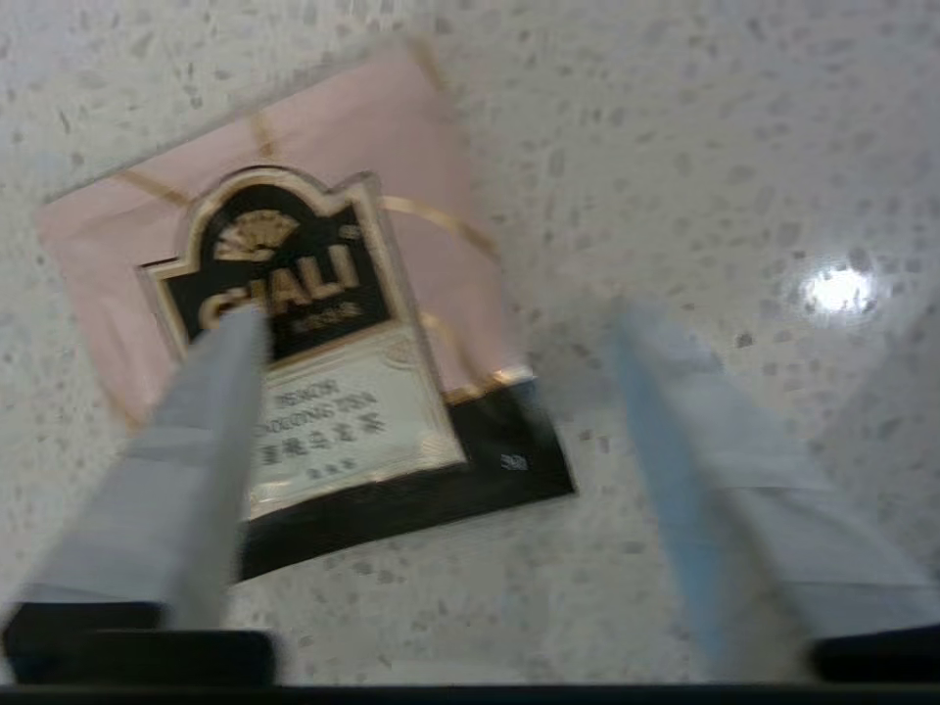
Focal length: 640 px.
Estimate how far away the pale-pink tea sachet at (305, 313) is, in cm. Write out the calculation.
Actual size ~ 8.7 cm
Edge pixels: (226, 121), (397, 533)
Apparent size = sqrt((397 - 226)**2 + (533 - 121)**2) = 446 px
Depth = focal length * actual size / apparent size = 640 * 8.7 / 446 = 12.5 cm
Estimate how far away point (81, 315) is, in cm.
13.4
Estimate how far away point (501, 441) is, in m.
0.119
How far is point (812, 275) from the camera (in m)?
0.118
